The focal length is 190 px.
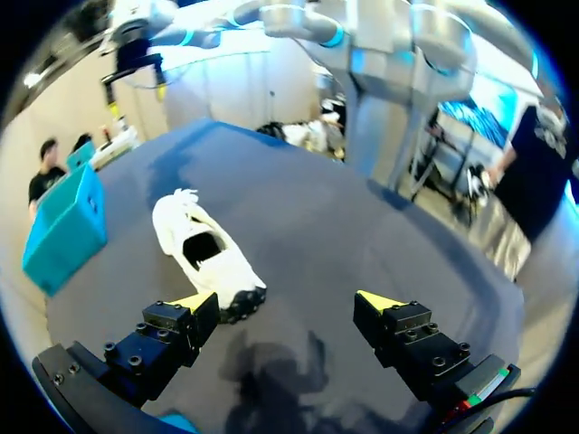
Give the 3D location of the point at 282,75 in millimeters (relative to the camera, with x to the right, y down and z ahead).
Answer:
(-72, -2005, 2068)

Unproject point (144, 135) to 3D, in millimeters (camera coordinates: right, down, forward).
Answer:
(-1587, -955, 1511)

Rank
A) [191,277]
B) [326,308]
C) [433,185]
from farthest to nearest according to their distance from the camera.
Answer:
[433,185] > [326,308] > [191,277]

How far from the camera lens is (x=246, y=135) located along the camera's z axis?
2.279 feet

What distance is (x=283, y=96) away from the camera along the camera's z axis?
231.1 cm

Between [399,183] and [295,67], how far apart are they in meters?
2.418

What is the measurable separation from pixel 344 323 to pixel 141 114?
92.76 inches

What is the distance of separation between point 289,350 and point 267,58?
108.17 inches

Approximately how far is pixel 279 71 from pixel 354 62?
2169 mm

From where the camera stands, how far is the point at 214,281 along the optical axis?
17.5cm

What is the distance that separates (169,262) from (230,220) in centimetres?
14.8

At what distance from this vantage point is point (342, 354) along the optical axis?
205 millimetres

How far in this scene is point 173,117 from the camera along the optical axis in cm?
161.5

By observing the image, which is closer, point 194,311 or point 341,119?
point 194,311

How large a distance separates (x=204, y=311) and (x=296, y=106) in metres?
3.057

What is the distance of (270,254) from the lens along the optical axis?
0.319 metres

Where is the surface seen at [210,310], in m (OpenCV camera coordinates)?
(-0.042, 0.048, 0.089)

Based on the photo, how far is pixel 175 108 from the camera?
1.555m

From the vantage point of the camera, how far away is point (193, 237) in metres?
0.238

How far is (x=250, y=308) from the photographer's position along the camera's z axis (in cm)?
22.8

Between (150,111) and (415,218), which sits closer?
(415,218)

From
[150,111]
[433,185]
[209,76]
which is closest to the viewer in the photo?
[150,111]

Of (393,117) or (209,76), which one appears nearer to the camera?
(393,117)
